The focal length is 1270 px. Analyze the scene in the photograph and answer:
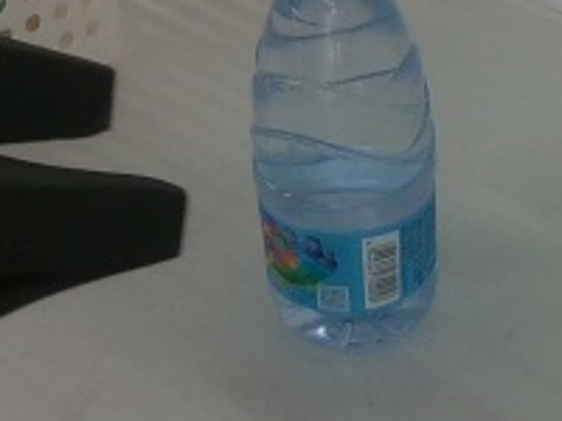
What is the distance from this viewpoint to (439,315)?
1.651 ft

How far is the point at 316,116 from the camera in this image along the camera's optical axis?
16.41 inches

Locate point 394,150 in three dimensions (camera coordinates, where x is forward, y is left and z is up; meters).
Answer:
(0.427, -0.038, 0.020)

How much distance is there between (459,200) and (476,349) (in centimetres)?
9.6

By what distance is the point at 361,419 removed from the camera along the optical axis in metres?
0.46

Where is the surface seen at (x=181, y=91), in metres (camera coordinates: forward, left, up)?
(0.648, 0.048, 0.059)

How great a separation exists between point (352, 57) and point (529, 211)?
0.574 feet

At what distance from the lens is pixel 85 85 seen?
0.42 m

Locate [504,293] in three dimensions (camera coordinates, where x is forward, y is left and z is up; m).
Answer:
(0.511, -0.090, -0.034)

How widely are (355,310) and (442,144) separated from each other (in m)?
0.16

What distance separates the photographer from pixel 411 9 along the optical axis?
69.9cm

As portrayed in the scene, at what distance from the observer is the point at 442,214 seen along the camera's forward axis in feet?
1.82

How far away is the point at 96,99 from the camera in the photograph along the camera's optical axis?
1.376 ft

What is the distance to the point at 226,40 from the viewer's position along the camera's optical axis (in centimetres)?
68.2

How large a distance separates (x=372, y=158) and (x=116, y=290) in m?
0.15

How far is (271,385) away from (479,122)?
19.8cm

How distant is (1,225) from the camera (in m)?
0.32
